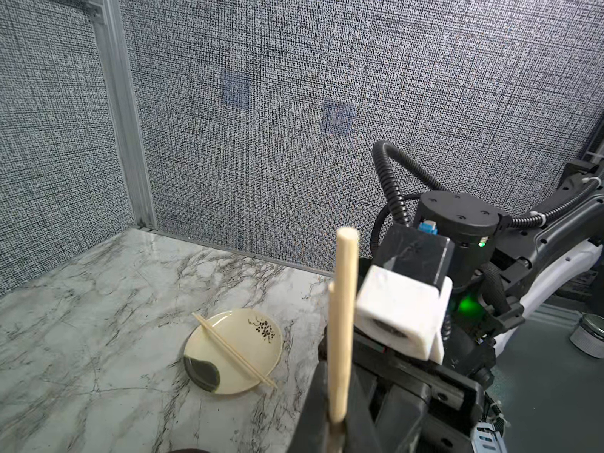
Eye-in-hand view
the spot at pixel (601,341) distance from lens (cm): 45.6
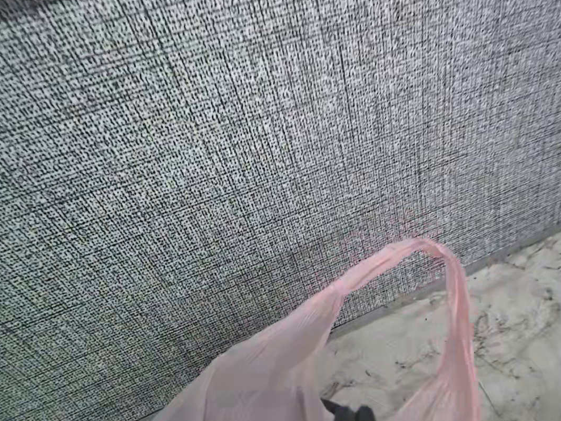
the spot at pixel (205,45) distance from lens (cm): 31.7
